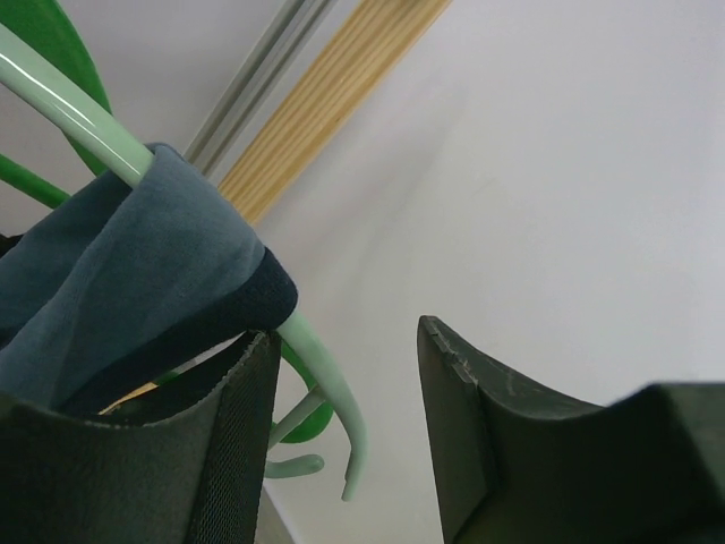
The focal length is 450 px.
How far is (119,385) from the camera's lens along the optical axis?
0.110 m

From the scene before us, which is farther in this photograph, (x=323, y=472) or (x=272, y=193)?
(x=323, y=472)

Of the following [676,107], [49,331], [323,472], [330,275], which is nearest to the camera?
[49,331]

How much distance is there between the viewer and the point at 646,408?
41 mm

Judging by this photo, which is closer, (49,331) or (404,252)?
(49,331)

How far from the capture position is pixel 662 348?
358mm

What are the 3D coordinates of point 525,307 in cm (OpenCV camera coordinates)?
(14.9, 3.1, 41.0)

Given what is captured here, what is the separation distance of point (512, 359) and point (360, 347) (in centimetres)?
16.9

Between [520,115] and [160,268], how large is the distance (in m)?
0.371

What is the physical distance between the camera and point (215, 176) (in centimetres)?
57.2

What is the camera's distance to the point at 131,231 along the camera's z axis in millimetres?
87

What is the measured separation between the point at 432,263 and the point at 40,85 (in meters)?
0.398

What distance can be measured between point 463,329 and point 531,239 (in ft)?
0.359

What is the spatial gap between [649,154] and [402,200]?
0.712ft

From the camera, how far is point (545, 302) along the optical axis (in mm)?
399

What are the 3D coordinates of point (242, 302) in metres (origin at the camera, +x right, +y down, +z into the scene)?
(-0.028, 0.006, 0.102)

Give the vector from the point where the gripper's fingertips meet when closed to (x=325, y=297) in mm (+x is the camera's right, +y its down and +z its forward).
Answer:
(-41, 9, 375)

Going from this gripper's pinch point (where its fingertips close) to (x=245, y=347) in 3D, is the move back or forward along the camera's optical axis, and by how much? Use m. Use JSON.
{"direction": "back", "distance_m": 0.035}

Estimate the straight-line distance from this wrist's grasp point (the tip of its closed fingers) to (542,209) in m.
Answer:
0.298

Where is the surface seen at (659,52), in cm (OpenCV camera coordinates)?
(22.5, -16.8, 33.4)

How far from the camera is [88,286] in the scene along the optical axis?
90 mm

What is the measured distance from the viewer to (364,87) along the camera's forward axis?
28.4 cm

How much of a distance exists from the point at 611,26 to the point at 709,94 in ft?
0.293

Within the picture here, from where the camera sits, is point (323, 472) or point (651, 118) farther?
point (323, 472)

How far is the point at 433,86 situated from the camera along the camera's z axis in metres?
0.422

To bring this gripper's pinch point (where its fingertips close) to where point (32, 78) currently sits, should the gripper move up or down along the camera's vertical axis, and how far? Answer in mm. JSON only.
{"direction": "up", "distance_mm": 51}

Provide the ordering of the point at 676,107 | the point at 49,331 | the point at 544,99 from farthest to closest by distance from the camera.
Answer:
the point at 544,99, the point at 676,107, the point at 49,331
